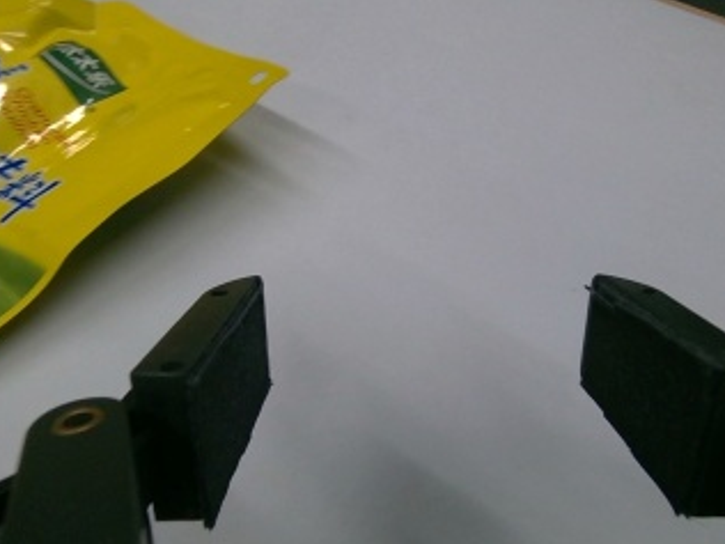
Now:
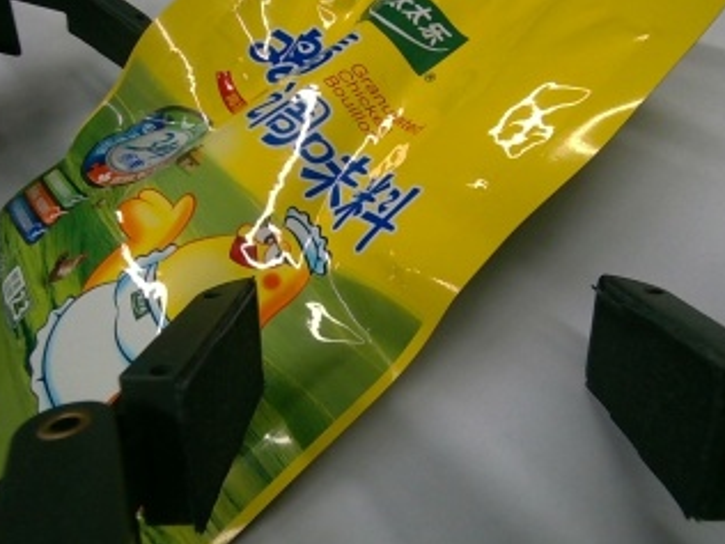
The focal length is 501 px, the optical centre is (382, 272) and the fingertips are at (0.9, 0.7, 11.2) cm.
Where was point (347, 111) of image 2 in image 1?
[9, 122]
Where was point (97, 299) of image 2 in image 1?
out of view
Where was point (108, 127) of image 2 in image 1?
out of view
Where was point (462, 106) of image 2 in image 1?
[110, 133]
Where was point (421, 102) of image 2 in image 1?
[78, 125]
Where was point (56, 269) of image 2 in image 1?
out of view
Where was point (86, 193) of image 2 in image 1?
out of view
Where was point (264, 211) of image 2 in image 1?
out of view
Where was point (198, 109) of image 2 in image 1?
out of view
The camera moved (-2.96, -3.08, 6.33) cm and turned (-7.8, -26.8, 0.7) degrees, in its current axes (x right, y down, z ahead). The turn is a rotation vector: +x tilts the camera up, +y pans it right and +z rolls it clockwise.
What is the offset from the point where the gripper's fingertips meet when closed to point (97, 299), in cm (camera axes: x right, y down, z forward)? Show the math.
Match in image 1: out of view, so can't triangulate
Depth by eye ≈ 11.8 cm
Right of the camera = (x - centre x) × depth / focal length = (97 - 382) × 11.8 / 501 = -6.7 cm
Down from the camera = (y - centre y) × depth / focal length = (299 - 272) × 11.8 / 501 = 0.6 cm
Offset = (right, down, depth) - fingertips = (-6.7, 0.6, 11.8) - (0.9, 0.7, 11.2) = (-7.6, -0.1, 0.6) cm
Between the fingers? no
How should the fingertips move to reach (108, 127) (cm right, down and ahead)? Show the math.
Match in image 1: out of view, so can't triangulate
Depth by eye ≈ 16.3 cm
Right of the camera = (x - centre x) × depth / focal length = (108 - 382) × 16.3 / 501 = -8.9 cm
Down from the camera = (y - centre y) × depth / focal length = (127 - 272) × 16.3 / 501 = -4.7 cm
Offset = (right, down, depth) - fingertips = (-8.9, -4.7, 16.3) - (0.9, 0.7, 11.2) = (-9.8, -5.4, 5.1) cm
Between the fingers? no
